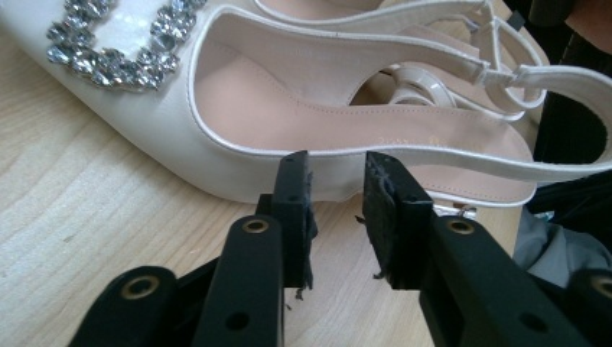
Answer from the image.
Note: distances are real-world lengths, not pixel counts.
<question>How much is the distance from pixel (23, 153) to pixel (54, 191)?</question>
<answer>0.7 inches</answer>
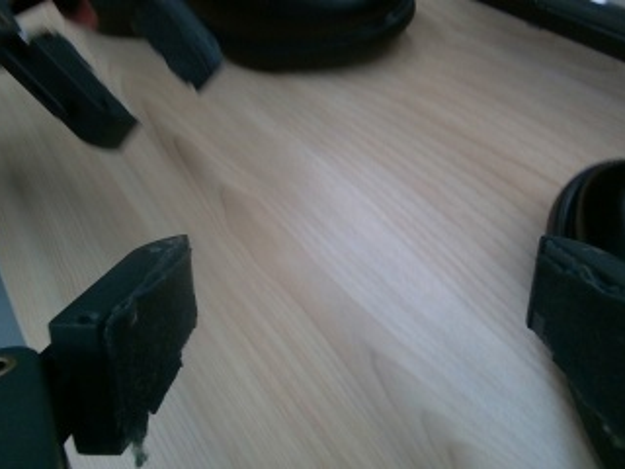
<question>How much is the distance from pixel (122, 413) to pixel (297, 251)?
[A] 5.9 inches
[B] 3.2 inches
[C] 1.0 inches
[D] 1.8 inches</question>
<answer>[A]</answer>
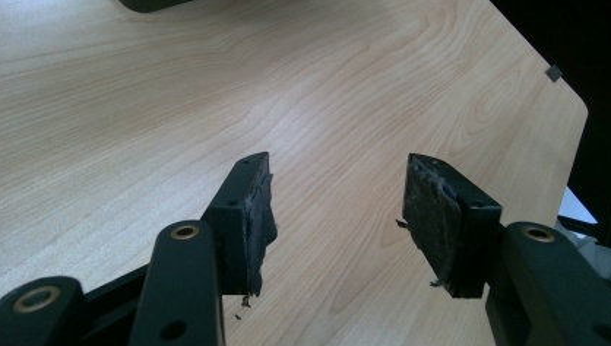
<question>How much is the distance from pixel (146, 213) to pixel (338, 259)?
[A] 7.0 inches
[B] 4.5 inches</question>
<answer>[B]</answer>
